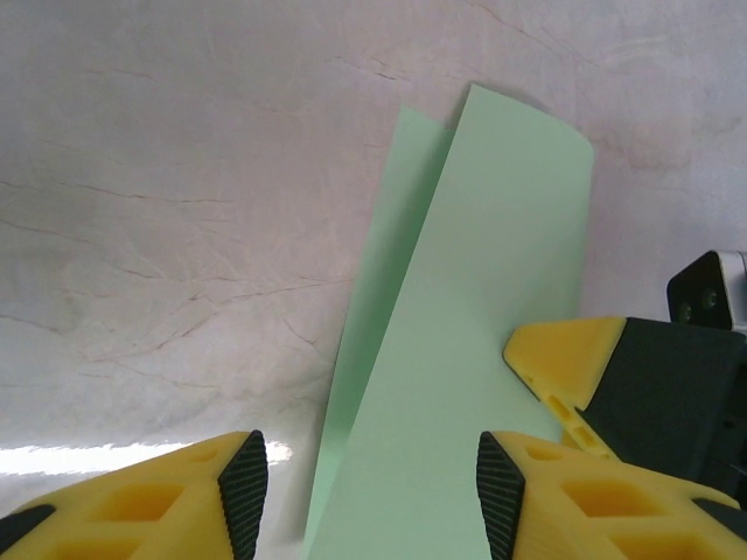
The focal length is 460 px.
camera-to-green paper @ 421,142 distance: 7.6 in
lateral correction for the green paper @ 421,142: right: 0.9 in
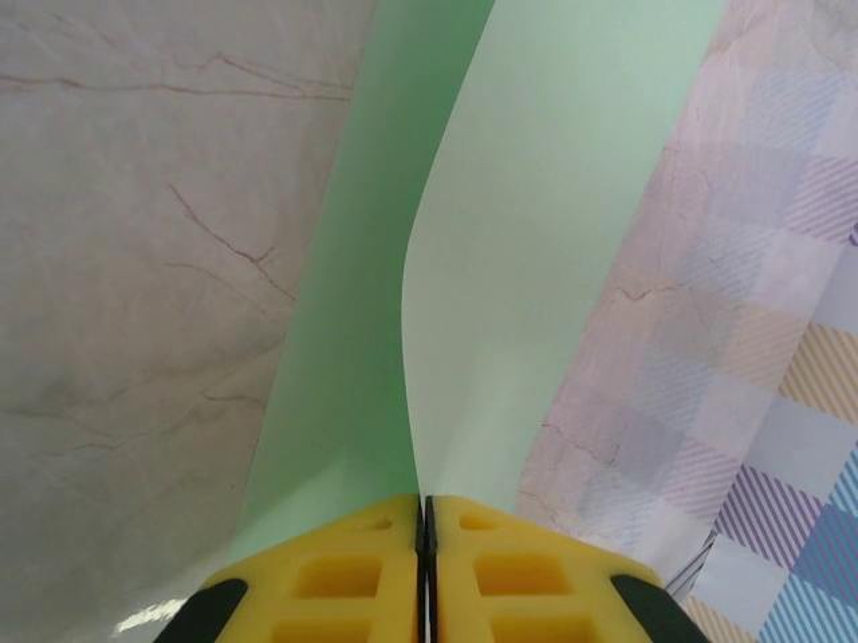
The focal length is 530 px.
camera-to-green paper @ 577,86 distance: 4.4 in
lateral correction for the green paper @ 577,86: right: 1.3 in
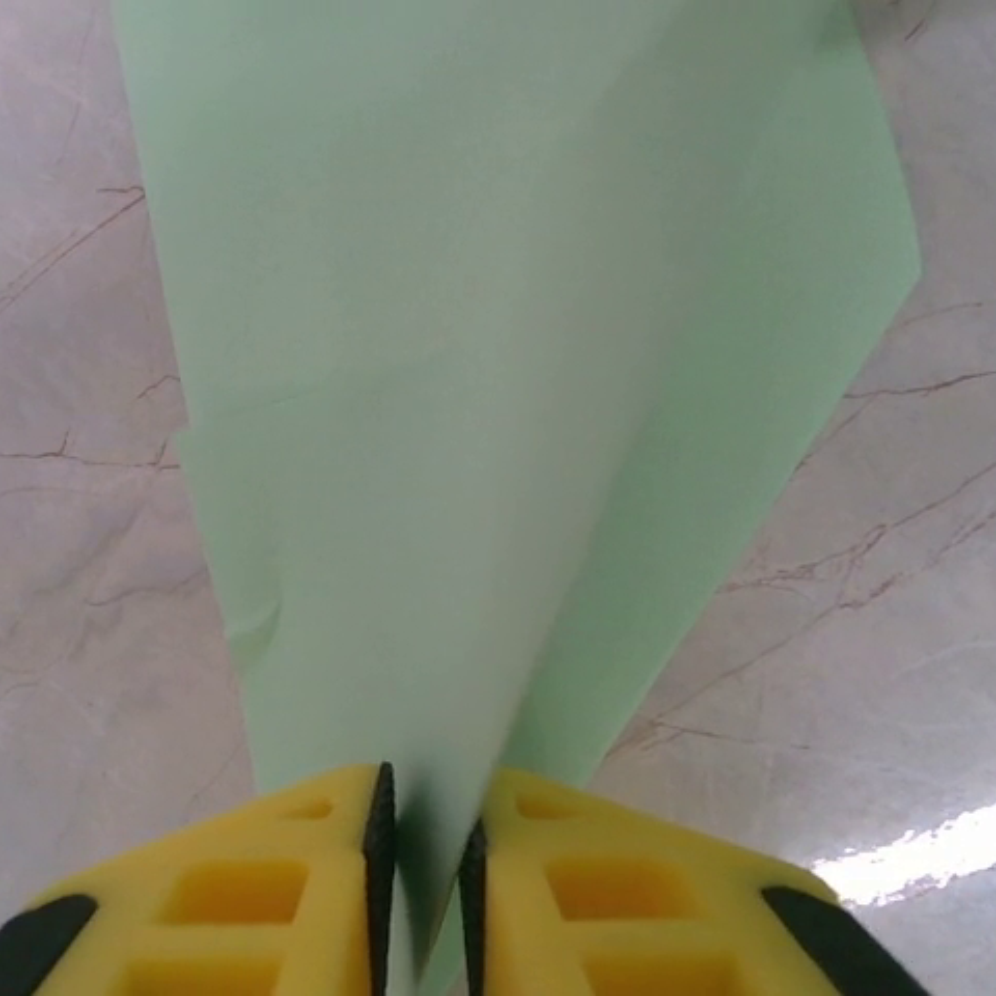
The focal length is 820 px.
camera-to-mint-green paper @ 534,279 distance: 4.3 in
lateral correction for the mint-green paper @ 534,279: right: 0.6 in
